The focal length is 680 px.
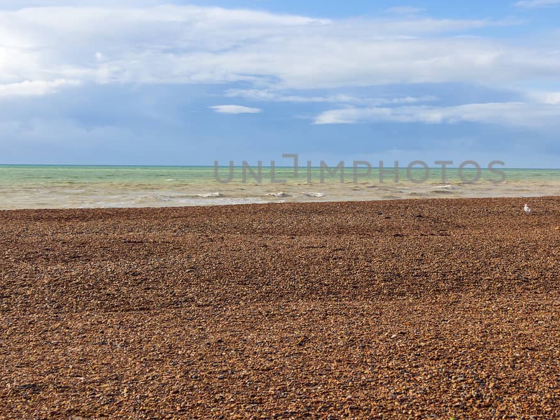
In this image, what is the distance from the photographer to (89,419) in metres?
4.19

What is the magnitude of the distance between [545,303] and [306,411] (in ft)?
12.0

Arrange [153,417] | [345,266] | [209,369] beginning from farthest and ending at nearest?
[345,266]
[209,369]
[153,417]

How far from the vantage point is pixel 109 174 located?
6924cm

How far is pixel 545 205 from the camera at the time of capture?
18704 mm

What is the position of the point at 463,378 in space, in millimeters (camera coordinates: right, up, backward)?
(1221, -1118, -4508)

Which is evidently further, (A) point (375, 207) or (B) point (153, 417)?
(A) point (375, 207)

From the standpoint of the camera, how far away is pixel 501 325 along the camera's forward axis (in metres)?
5.86

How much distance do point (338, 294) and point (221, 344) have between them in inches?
87.9

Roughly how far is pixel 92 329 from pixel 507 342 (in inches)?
143

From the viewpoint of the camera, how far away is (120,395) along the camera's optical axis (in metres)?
4.55

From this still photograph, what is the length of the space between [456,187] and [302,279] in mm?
27936

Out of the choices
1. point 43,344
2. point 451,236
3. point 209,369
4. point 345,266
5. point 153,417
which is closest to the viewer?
point 153,417

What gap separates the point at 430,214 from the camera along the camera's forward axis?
16.2m

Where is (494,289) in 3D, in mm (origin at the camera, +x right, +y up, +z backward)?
(2409, -897, -7525)

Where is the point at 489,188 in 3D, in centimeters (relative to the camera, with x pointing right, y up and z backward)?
(1055, 105, -3364)

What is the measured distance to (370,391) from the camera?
4.34 meters

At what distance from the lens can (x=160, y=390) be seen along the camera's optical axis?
4591mm

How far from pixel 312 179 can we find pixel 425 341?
44.0 m

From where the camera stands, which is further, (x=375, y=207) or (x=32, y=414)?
(x=375, y=207)

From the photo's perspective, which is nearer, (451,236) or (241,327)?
(241,327)

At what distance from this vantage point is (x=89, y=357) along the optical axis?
5.47 meters

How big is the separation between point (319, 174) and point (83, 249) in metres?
59.4
